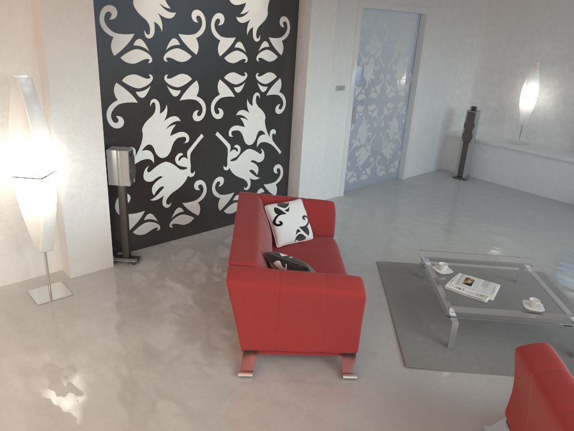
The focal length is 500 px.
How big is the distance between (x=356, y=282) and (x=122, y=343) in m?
1.77

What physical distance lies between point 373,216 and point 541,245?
6.50 feet

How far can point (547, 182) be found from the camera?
7.49 metres

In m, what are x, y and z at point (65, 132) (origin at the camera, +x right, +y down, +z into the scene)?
(-1.80, -0.68, 4.04)

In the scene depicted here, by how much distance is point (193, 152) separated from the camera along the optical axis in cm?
517

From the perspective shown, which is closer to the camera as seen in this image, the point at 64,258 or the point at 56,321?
the point at 56,321

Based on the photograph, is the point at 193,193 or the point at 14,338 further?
the point at 193,193

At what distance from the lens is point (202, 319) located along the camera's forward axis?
3.97 meters

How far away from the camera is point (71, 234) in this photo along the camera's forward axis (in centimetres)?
434

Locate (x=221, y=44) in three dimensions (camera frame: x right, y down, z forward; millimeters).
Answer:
(-657, -1717, 5001)

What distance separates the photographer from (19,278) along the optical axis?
4.35 metres

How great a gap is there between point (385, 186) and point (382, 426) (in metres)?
4.97

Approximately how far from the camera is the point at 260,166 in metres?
5.86

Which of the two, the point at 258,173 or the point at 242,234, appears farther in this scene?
the point at 258,173

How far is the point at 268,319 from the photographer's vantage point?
332 centimetres

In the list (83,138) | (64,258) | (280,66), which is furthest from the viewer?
(280,66)

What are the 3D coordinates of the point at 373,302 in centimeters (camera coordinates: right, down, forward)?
(76, 76, 438)

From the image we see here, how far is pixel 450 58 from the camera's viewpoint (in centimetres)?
790

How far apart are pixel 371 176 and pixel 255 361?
185 inches

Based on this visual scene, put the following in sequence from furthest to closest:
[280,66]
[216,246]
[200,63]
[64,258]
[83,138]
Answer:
[280,66] → [216,246] → [200,63] → [64,258] → [83,138]

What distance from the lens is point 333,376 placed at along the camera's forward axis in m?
3.42

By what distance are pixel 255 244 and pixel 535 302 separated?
219 centimetres

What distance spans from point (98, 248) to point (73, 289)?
17.6 inches
